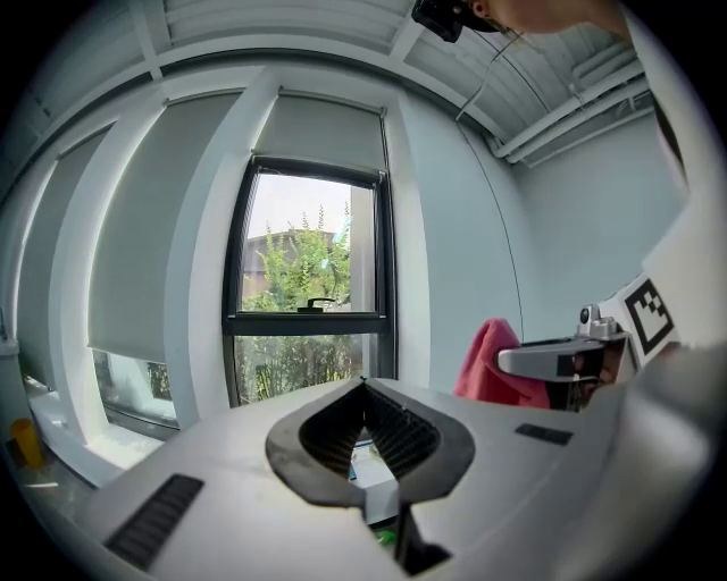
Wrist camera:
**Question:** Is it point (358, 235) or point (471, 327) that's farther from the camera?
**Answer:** Point (358, 235).

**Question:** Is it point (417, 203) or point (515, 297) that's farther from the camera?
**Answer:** Point (515, 297).

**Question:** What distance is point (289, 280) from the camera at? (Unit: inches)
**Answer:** About 30.8 in.

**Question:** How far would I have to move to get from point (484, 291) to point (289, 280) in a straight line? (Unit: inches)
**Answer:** About 36.9 in.

